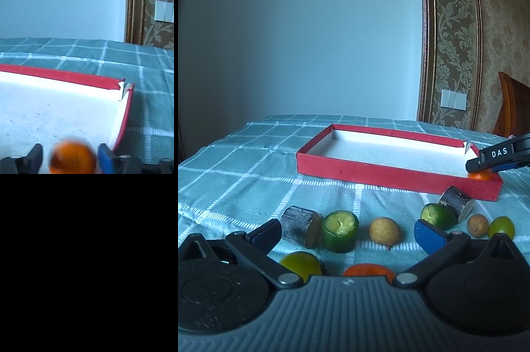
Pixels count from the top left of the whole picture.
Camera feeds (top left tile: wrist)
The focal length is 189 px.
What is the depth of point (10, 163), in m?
0.085
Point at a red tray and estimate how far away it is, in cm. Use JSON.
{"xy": [124, 116], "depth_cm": 21.5}
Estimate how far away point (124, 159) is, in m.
0.094
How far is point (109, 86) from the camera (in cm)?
28.6
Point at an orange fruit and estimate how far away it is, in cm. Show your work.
Position in the image: (72, 162)
Edge pixels: (50, 158), (96, 167)
Apparent span = √((96 - 50)² + (167 - 158)²) = 47 px
Physical span ≈ 4.1 cm
Depth = focal length × physical span / apparent span = 189 × 4.1 / 47 = 16.5 cm
